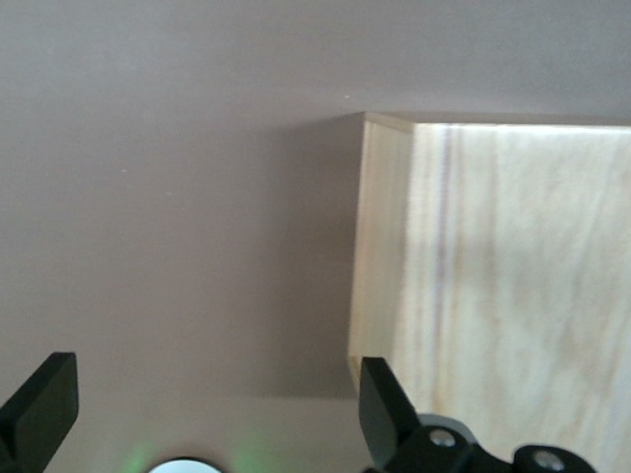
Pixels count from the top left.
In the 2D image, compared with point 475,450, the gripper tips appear higher.
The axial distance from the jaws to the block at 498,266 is 26 centimeters.
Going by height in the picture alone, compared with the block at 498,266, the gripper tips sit lower.
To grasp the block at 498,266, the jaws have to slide right.
